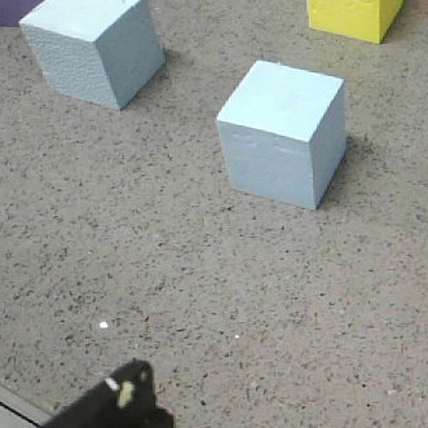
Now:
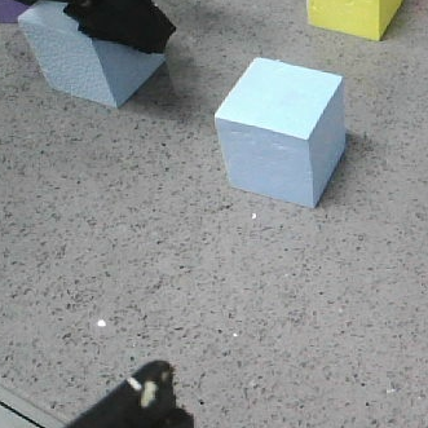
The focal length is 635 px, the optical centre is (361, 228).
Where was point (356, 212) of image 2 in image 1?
[357, 214]
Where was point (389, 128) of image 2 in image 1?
[390, 131]
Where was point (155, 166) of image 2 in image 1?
[157, 168]
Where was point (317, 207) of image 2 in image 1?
[318, 209]
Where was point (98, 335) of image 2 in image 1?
[101, 336]
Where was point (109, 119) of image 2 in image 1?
[111, 122]
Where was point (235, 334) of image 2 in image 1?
[237, 335]
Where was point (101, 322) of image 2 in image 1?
[103, 324]
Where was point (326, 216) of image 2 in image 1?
[327, 218]
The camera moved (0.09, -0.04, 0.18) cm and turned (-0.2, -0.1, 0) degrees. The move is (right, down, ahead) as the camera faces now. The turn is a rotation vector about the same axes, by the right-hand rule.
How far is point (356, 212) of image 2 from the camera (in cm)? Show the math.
In image 1: (357, 214)
Lens distortion: small
Without the rotation = (357, 214) rotated by (0.2, 0.1, 0) degrees = (358, 212)
Parallax in x = 358 − 356 = 2 px, too small to triangulate
Depth ≈ 39.7 cm
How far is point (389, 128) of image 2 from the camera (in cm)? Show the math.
In image 1: (390, 131)
Lens distortion: small
Without the rotation = (390, 131) rotated by (0.2, 0.1, 0) degrees = (391, 129)
Parallax in x = 391 − 389 = 2 px, too small to triangulate
Depth ≈ 44.4 cm
